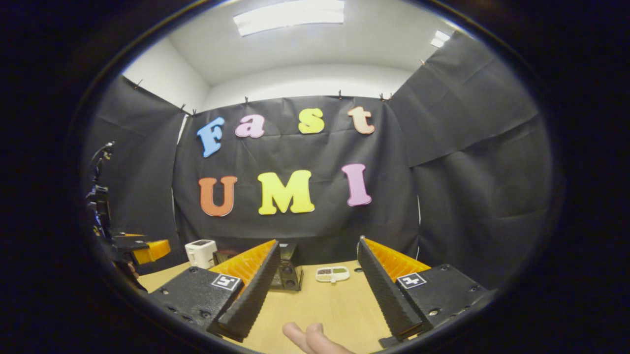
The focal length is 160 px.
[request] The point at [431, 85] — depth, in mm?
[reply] 618
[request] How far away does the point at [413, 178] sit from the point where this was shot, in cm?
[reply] 97.1
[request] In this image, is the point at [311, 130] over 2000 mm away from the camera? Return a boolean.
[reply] False
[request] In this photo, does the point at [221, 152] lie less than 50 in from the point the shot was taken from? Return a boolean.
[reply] True
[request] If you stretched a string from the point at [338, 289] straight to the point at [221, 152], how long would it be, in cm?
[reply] 120.1
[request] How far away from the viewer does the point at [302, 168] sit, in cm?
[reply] 102.5
